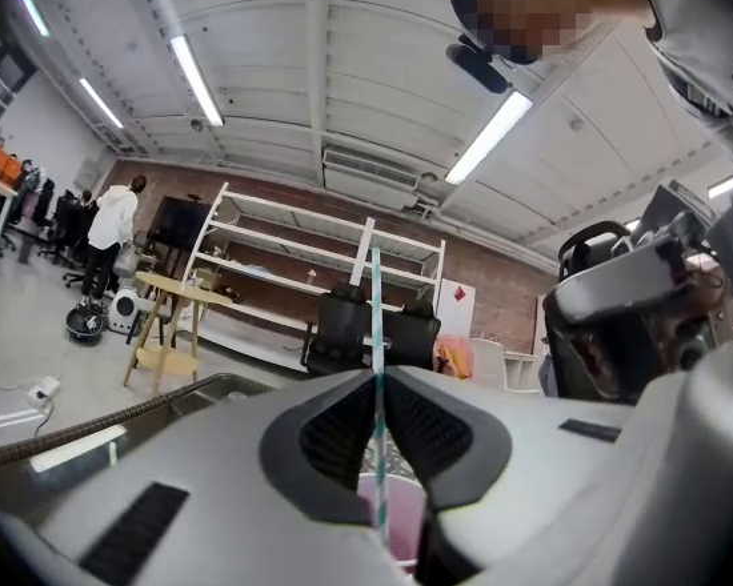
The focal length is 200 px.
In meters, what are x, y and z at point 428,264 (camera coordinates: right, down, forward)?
(0.783, -0.356, 2.449)

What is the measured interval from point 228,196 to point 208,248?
2.291 ft

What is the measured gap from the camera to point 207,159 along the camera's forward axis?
229.6 cm

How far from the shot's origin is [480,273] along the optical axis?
2774mm

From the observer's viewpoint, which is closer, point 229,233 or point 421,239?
point 229,233

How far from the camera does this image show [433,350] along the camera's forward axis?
1744 mm

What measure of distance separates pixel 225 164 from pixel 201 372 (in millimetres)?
2931

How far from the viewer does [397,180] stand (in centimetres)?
211.6

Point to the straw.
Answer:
(376,318)

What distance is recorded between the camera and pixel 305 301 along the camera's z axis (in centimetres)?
235.0

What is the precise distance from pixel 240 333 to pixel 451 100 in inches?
128.19

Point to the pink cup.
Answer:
(395,521)

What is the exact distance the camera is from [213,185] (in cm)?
233.7

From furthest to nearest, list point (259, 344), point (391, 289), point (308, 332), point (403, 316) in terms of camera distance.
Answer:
point (391, 289) > point (259, 344) > point (403, 316) > point (308, 332)

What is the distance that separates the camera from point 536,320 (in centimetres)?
283.1

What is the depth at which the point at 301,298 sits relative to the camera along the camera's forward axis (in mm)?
2346

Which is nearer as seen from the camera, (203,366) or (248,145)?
(203,366)

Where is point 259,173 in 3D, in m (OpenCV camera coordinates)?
(-1.551, -1.677, 2.377)

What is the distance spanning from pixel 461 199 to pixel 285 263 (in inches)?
98.57
